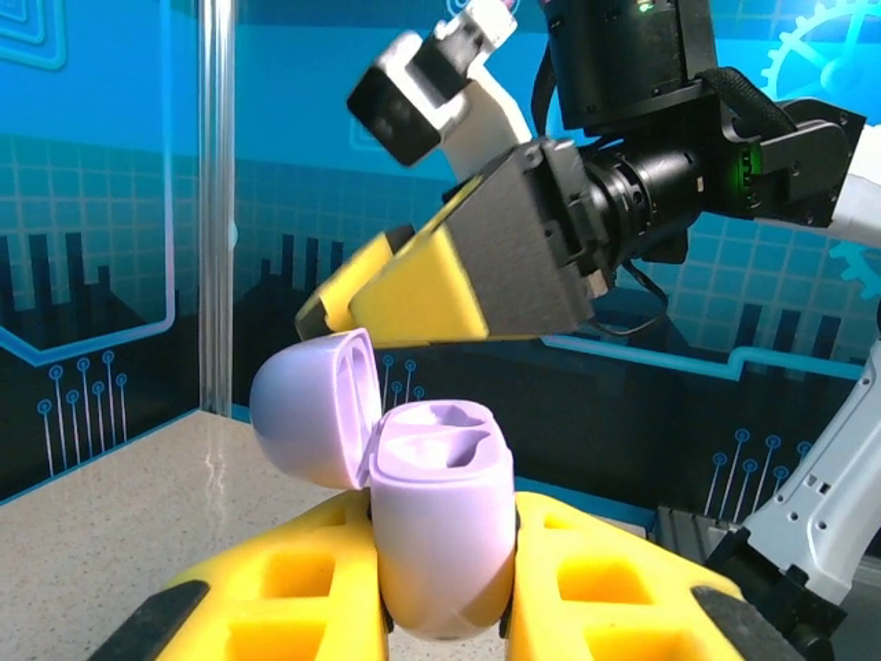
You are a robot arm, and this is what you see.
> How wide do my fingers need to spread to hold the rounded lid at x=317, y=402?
Roughly 0.8 inches
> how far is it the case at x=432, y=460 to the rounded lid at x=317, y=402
Roughly 0.7 inches
